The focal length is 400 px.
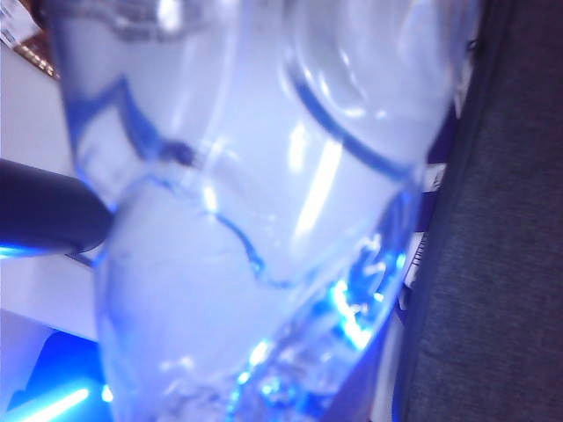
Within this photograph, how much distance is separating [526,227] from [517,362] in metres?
0.101

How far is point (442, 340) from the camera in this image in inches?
11.93

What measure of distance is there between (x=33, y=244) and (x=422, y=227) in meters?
0.290

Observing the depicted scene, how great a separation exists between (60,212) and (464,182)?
0.299m

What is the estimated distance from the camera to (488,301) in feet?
0.993

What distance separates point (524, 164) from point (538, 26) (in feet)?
0.320

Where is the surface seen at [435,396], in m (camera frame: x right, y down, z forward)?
(0.111, 0.139, 0.299)

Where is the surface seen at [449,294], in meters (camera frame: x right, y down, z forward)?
(0.123, 0.064, 0.304)

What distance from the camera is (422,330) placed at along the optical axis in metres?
0.305

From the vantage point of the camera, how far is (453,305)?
304 mm

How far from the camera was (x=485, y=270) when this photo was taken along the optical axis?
0.302m

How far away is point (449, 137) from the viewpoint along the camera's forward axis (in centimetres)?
31.8

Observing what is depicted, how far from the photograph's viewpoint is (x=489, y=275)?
11.91 inches

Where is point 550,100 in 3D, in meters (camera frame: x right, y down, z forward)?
(0.190, -0.079, 0.289)

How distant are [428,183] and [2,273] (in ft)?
1.415

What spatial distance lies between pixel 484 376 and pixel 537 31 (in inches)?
9.99

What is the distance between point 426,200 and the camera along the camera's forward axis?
1.078 feet

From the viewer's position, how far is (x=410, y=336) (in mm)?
312
